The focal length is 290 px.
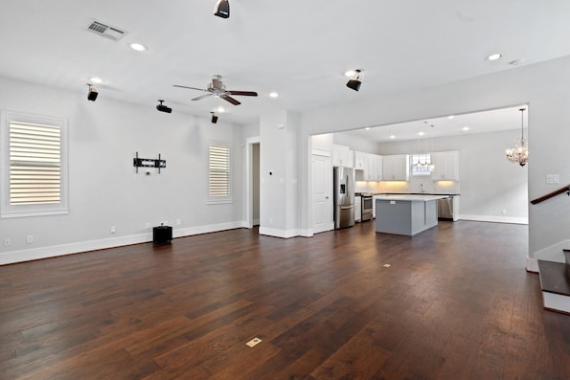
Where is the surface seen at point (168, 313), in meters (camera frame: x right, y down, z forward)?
(-1.12, 1.19, 2.89)

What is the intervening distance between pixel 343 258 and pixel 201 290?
7.71 feet

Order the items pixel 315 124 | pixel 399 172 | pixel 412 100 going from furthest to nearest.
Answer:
pixel 399 172 > pixel 315 124 > pixel 412 100

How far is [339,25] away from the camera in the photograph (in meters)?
3.16

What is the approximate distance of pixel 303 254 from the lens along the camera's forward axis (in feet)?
17.0

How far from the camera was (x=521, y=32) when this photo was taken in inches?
127

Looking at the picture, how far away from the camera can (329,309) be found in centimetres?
290

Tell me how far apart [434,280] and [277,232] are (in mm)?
3869

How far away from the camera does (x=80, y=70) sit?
445 centimetres

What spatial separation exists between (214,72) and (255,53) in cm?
94

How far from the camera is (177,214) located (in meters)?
6.94

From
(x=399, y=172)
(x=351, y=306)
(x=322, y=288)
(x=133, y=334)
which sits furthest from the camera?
(x=399, y=172)

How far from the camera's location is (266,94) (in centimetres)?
554

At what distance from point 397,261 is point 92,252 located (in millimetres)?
5389

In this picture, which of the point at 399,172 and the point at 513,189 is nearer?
the point at 513,189

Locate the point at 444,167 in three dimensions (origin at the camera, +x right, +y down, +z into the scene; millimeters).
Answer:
(5569, -776, 10127)

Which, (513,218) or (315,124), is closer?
(315,124)

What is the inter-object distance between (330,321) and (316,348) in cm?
47

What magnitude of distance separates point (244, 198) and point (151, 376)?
651 centimetres

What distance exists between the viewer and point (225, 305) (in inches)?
119

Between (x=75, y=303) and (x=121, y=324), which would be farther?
(x=75, y=303)

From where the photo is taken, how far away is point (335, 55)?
3.89 m

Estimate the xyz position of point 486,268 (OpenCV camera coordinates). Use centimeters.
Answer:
(292, 113, 419)
